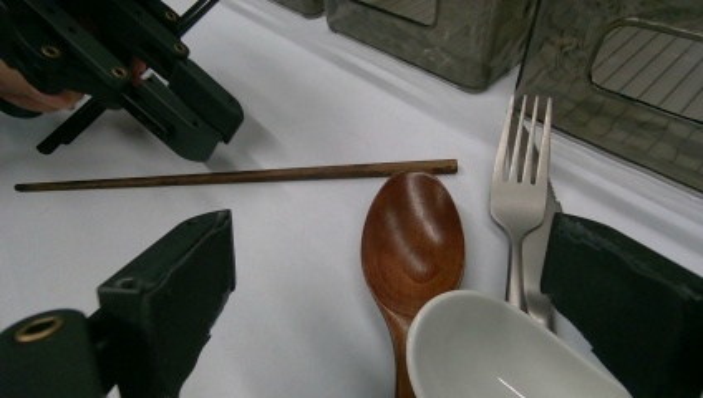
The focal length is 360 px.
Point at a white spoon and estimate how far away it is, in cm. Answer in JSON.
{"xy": [504, 352], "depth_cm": 10.7}
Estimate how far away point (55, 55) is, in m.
0.139
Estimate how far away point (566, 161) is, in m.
0.176
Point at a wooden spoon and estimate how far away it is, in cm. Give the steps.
Position in the image: (413, 241)
Endpoints: (368, 285), (458, 285)
Apparent size = 458 - 368 = 90 px
Physical size ≈ 3.3 cm
Depth = focal length × physical size / apparent size = 360 × 3.3 / 90 = 13.2 cm
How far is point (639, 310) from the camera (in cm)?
6.5
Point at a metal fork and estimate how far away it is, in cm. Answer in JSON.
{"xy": [518, 194], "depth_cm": 15.8}
